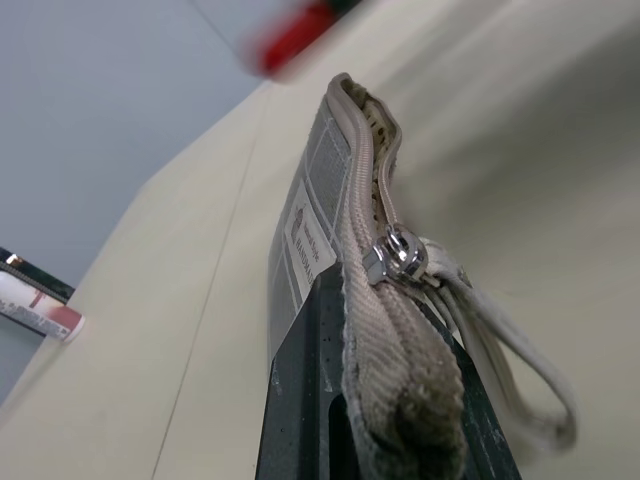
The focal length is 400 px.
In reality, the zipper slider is 0.011 m wide.
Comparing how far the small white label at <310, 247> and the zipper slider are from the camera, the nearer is the zipper slider.
